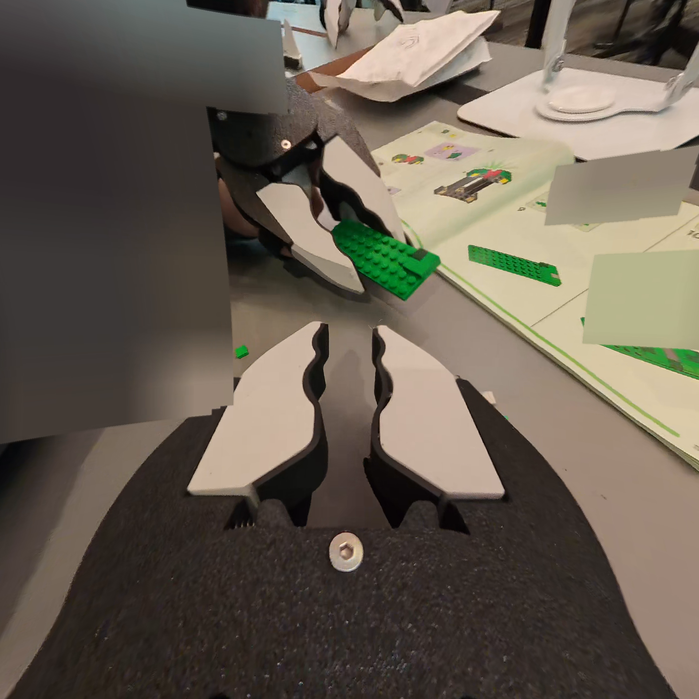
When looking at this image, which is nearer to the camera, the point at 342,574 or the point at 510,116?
the point at 342,574

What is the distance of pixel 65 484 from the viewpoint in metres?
0.185

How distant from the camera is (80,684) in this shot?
0.121ft

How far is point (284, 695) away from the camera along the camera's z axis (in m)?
0.036

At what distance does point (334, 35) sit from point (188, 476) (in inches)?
30.58

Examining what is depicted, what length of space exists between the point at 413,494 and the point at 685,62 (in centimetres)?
302.7

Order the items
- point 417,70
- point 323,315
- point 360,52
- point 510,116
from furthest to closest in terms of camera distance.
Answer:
1. point 360,52
2. point 417,70
3. point 510,116
4. point 323,315

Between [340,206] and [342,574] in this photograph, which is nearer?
[342,574]

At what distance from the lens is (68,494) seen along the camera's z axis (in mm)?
180

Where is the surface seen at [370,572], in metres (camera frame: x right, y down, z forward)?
(0.003, 0.036, 0.047)

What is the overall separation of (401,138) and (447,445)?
0.410 m

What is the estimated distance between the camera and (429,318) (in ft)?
0.669

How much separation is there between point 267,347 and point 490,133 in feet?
1.134

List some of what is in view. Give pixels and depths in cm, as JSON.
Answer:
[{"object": "crumpled paper bag", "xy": [408, 56], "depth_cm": 39.1}]

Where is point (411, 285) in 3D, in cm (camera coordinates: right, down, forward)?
(3.7, -3.7, 17.3)

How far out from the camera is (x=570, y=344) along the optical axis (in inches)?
6.75

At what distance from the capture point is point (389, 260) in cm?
19.0

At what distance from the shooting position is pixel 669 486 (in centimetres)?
12.9
